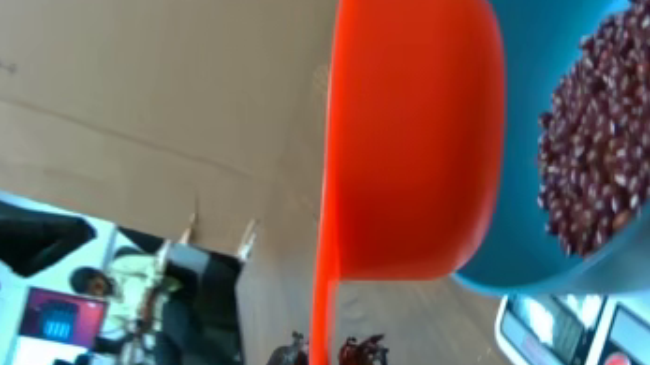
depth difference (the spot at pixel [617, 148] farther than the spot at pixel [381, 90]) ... 138 mm.
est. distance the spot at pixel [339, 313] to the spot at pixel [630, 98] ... 403 mm.
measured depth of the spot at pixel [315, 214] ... 747 mm.
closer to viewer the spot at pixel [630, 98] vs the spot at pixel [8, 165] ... The spot at pixel [630, 98].
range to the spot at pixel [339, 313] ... 589 mm.
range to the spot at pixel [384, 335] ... 488 mm.
